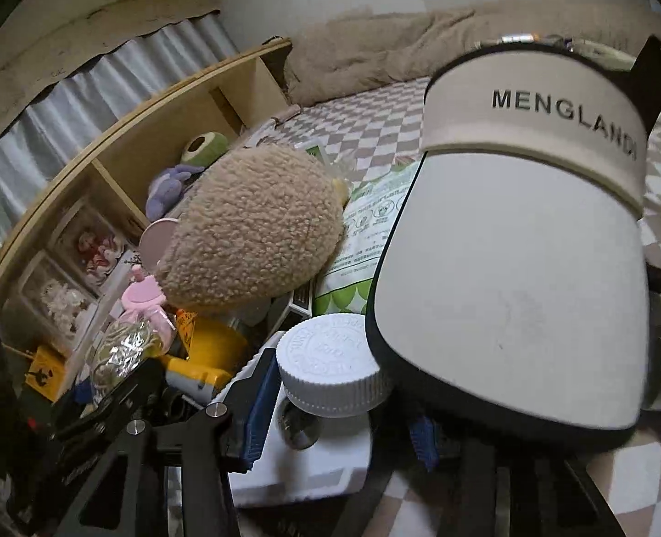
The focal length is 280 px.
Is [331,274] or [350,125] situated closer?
[331,274]

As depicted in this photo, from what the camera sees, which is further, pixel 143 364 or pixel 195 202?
pixel 195 202

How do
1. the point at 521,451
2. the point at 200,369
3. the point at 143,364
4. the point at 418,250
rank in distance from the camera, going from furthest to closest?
the point at 200,369 > the point at 143,364 > the point at 418,250 > the point at 521,451

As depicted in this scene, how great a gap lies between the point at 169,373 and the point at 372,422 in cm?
14.6

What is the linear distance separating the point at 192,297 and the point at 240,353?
5.5cm

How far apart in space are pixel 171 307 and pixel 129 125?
53.6 centimetres

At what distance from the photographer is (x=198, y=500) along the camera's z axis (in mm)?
41

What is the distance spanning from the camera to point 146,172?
720 millimetres

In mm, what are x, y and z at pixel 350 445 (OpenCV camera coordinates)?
(7, 66, 92)

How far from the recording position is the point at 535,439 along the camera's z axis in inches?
1.75

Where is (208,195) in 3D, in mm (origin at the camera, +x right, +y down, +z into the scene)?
(-78, -47, 165)

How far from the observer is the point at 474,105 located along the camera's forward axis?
9.5 cm

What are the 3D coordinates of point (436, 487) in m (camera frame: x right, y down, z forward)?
(0.055, 0.113, 0.107)

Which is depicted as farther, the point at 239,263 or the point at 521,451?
the point at 239,263

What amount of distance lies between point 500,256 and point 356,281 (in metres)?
0.110

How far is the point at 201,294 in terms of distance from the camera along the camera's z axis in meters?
0.167

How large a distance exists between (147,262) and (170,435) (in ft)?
1.236

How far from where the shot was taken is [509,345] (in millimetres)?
58

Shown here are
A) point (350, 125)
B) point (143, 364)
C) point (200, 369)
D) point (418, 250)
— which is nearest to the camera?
point (418, 250)

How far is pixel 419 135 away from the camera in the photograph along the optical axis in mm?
404

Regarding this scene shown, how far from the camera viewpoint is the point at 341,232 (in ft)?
0.676

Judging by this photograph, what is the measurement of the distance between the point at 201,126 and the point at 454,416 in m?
1.132

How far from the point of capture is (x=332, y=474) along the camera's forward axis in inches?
3.26
